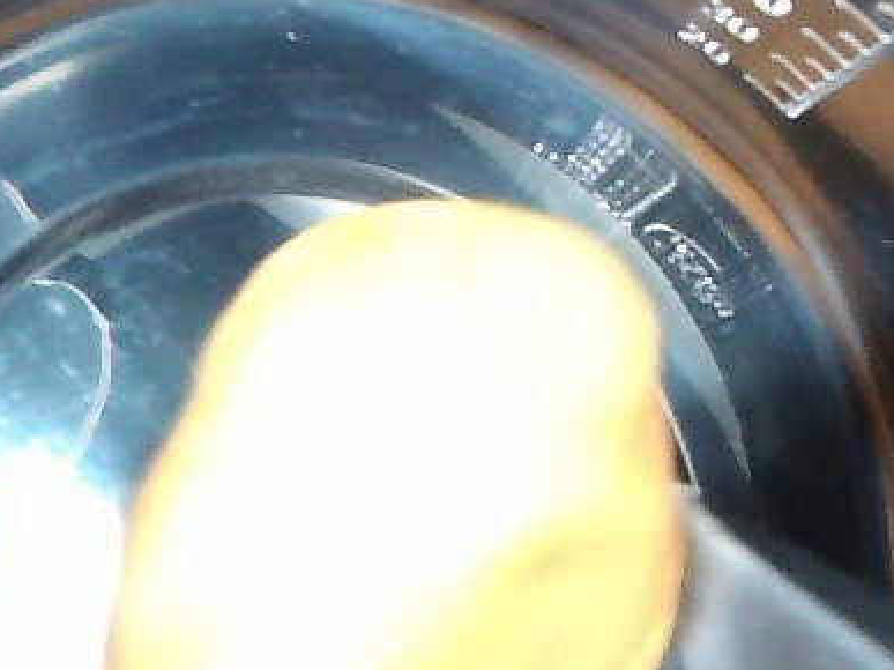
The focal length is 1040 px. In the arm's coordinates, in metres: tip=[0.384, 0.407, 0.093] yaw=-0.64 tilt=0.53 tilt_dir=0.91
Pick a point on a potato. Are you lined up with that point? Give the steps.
Potato: pixel (403, 530)
Spot straight below the gripper: (326, 507)
Offset right in the picture ≈ 0.006 m
Offset up in the picture ≈ 0.000 m
Picture right, in the arm's axes = (cos(yaw), sin(yaw)) = (cos(-0.64), sin(-0.64)) = (0.802, -0.597)
Picture up, in the arm's axes = (-sin(yaw), cos(yaw)) = (0.597, 0.802)
Move = offset right · picture right + offset up · picture up = 0.006 · (0.802, -0.597) + 0.000 · (0.597, 0.802) = (0.005, -0.004) m
Target = tip + move = (0.384, 0.407) + (0.005, -0.004) = (0.389, 0.403) m
Distance to move = √(0.005² + (-0.004)²) = 0.006 m
Lined up (within 0.02 m)? 0.006 < 0.02, so yes
